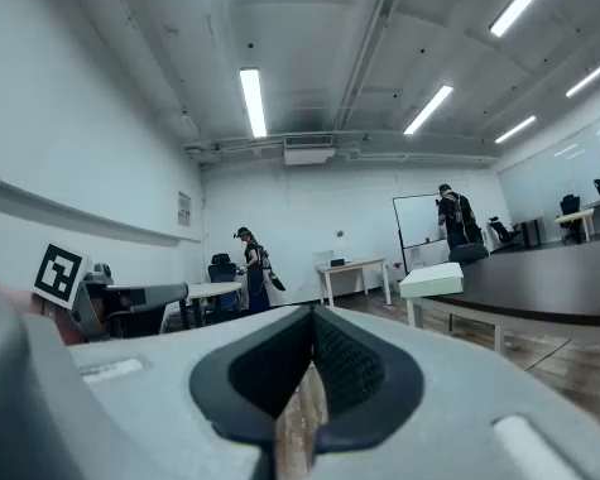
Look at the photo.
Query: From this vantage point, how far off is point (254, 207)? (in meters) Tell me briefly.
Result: I'd estimate 3.88 m.
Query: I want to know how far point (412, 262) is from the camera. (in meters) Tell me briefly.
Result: 3.63 m or so.
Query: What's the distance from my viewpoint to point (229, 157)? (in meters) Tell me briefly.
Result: Roughly 3.92 m from the viewpoint.
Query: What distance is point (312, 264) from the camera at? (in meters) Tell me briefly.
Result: Close to 3.84 m.
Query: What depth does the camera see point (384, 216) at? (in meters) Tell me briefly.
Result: 3.98 m or so.
